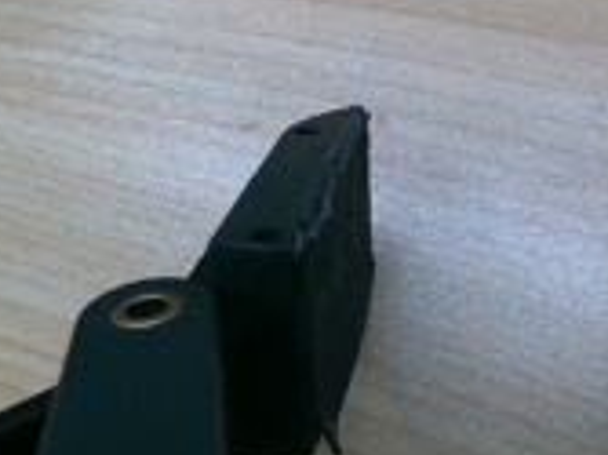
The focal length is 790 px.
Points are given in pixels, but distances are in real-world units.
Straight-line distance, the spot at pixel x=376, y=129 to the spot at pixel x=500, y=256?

That's roughly 0.028 m.

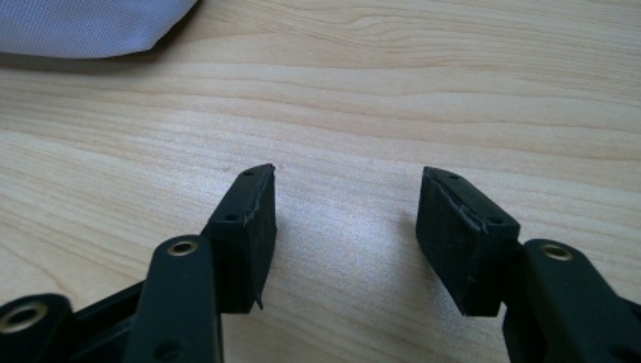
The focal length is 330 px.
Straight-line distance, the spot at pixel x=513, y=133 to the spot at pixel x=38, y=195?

That's roughly 0.181 m.

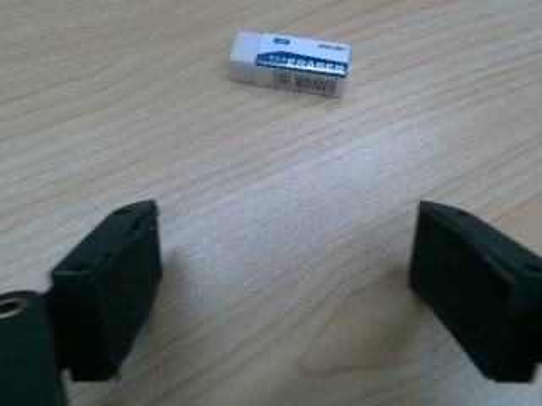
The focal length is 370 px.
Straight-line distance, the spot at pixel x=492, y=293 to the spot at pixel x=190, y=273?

That's roughly 0.072 m.

